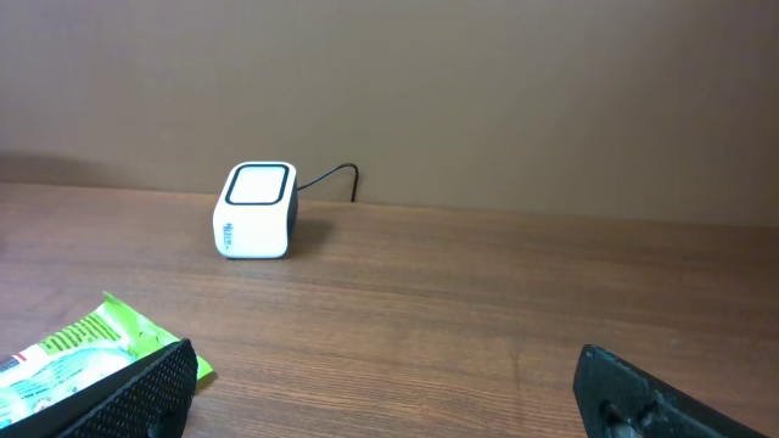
> Depth to the green snack bag at pixel (33, 385), please. Answer in cm. A rough figure will do. Spell it out.
twenty-five centimetres
> Report the horizontal and vertical correction that brings the gripper in line with the green snack bag at pixel (33, 385). Answer in cm. A rough figure will do. Spell it out.
twenty-three centimetres to the left; thirteen centimetres down
